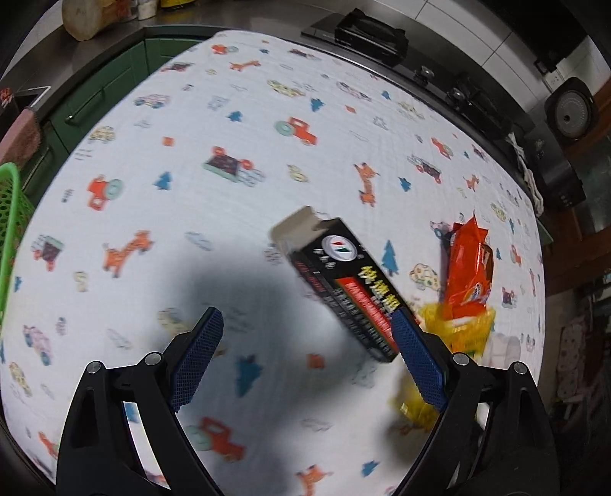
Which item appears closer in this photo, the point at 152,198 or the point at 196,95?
the point at 152,198

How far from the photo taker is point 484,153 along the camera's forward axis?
35.5 cm

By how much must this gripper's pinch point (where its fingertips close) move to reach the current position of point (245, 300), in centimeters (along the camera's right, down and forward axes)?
(-4.3, 0.3, 2.7)

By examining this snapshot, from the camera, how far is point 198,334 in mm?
85

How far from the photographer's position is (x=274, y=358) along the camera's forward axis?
14.9 centimetres

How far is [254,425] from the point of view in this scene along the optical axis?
12.7cm

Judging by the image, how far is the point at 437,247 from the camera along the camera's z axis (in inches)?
8.68

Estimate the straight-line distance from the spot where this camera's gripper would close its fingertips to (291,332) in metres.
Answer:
0.039

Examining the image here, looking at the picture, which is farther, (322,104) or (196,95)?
(322,104)

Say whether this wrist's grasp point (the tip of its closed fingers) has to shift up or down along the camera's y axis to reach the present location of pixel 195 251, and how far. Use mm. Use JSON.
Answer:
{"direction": "up", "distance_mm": 31}

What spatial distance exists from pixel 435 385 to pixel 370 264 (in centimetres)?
11.1

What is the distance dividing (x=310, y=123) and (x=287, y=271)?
0.163 metres

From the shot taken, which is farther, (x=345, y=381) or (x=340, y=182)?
(x=340, y=182)

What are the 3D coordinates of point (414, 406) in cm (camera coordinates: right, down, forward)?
(9.4, 14.1, 15.7)

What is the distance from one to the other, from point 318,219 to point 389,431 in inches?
7.55

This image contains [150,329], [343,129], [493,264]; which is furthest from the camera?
[343,129]

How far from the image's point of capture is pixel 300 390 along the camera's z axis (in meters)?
0.145

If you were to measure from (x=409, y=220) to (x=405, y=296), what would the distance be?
7.8 cm

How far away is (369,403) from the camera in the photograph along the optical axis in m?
0.152

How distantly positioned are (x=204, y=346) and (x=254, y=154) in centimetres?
16.9

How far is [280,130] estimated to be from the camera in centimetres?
21.7

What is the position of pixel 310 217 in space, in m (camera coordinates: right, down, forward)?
(0.002, -0.023, 0.184)

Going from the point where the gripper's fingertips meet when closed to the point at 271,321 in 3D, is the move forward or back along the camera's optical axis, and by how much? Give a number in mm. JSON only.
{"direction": "forward", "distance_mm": 27}

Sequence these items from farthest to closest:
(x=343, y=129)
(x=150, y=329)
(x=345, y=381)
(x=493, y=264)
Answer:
(x=343, y=129), (x=493, y=264), (x=345, y=381), (x=150, y=329)

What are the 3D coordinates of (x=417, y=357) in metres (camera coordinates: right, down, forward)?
(0.045, 0.046, 0.082)

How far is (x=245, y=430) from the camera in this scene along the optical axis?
124 millimetres
